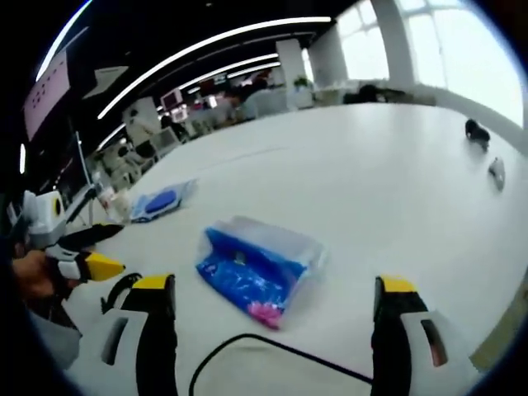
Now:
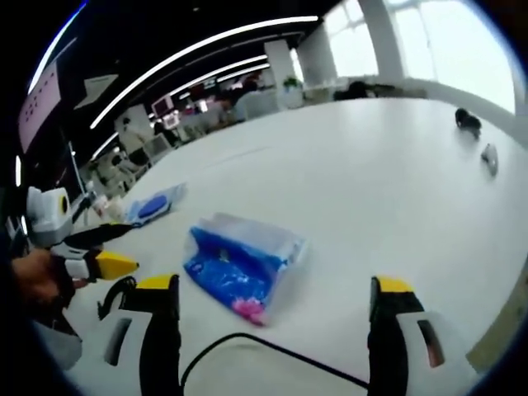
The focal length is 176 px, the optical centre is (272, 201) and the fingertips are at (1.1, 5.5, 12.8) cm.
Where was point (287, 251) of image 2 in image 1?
[307, 257]
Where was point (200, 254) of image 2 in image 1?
[213, 255]
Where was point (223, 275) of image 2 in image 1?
[238, 278]
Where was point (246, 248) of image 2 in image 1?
[265, 253]
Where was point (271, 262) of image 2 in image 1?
[290, 268]
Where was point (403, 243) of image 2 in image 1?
[411, 248]
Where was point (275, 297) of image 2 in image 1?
[294, 302]
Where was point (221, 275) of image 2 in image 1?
[236, 278]
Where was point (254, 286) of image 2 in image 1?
[271, 291]
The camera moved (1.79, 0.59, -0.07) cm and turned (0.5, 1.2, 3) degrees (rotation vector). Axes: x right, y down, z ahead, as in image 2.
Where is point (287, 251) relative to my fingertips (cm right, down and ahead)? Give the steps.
In image 1: (307, 257)
Lens distortion: too large to triangulate
Depth ≈ 15.1 cm
Right of the camera ≈ 1.4 cm
Down from the camera ≈ 4.5 cm
Offset = (right, down, depth) − fingertips = (1.4, 4.5, 15.1) − (1.1, 5.5, 12.8) = (0.3, -1.0, 2.3) cm
If I closed now, would that point be between the fingertips? no
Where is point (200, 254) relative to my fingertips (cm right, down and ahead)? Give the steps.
In image 1: (213, 255)
Lens distortion: too large to triangulate
Depth ≈ 20.8 cm
Right of the camera ≈ -9.4 cm
Down from the camera ≈ 6.9 cm
Offset = (right, down, depth) − fingertips = (-9.4, 6.9, 20.8) − (1.1, 5.5, 12.8) = (-10.5, 1.4, 8.0) cm
If I closed now, would that point be between the fingertips? no
